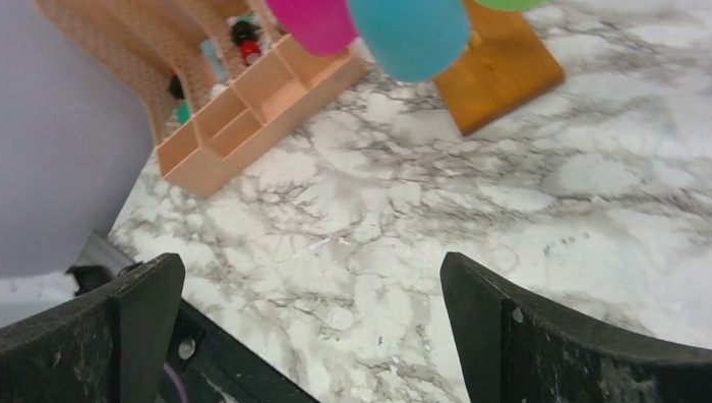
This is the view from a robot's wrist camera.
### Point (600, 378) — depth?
6.5 cm

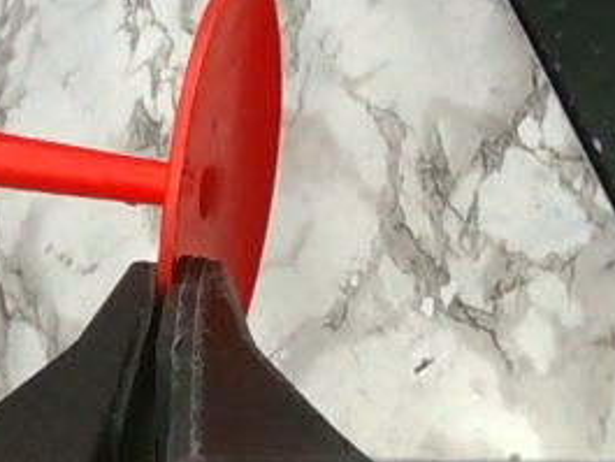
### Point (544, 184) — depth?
43.5 cm

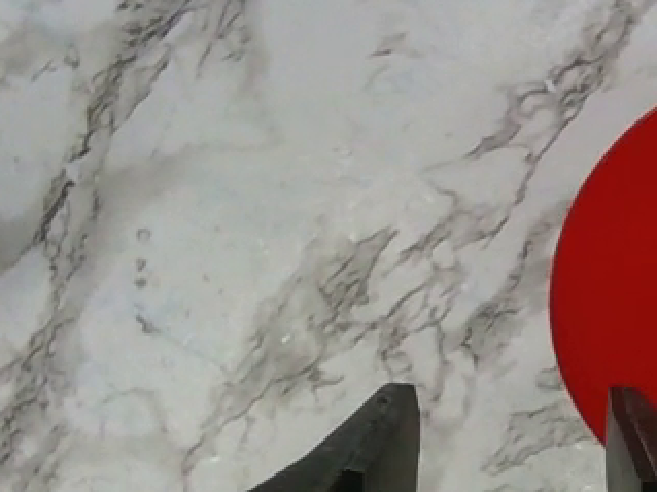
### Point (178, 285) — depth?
37.5 cm

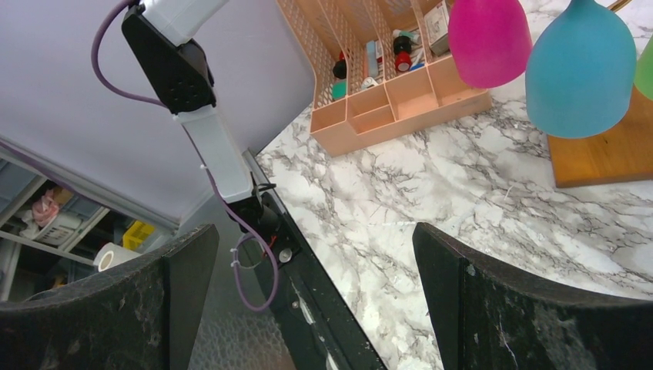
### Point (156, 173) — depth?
82.6 cm

